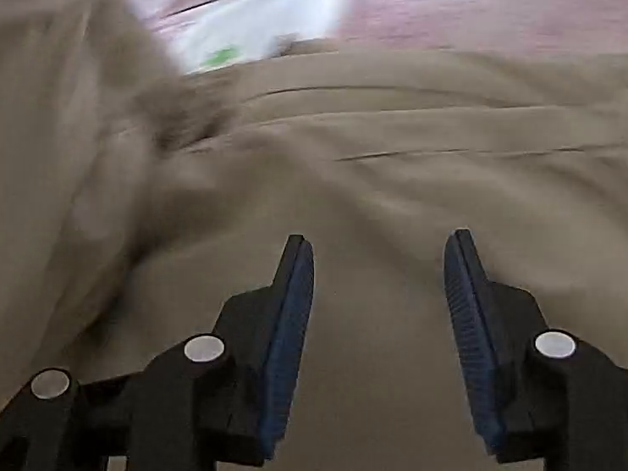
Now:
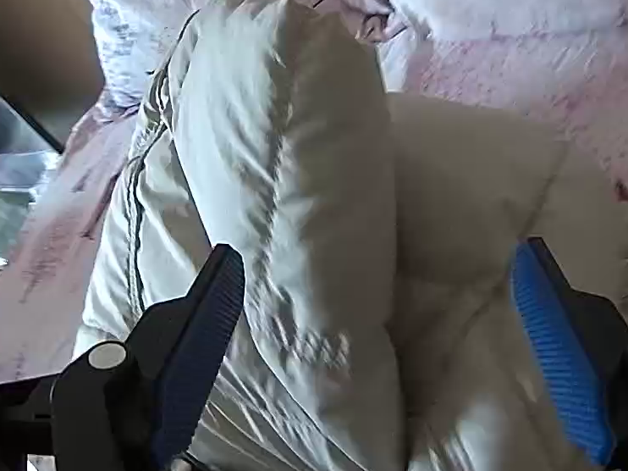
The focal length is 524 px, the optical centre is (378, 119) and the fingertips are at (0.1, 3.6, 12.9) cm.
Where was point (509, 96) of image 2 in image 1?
[477, 26]
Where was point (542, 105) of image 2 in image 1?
[521, 28]
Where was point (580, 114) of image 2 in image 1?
[565, 38]
